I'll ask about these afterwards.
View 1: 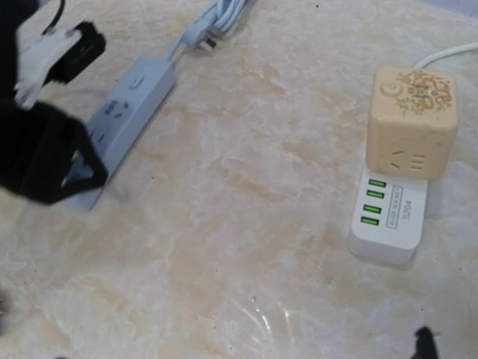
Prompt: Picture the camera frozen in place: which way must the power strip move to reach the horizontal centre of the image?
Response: left

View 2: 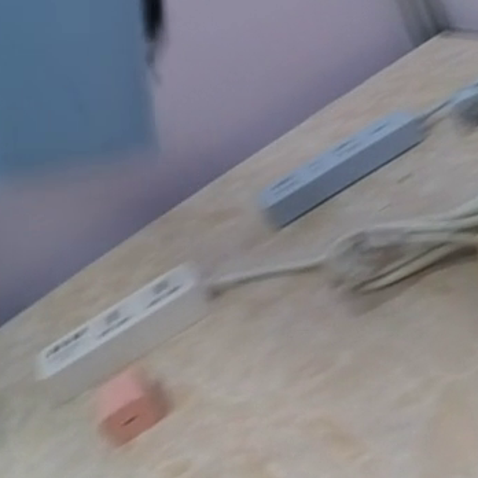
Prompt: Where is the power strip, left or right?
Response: left

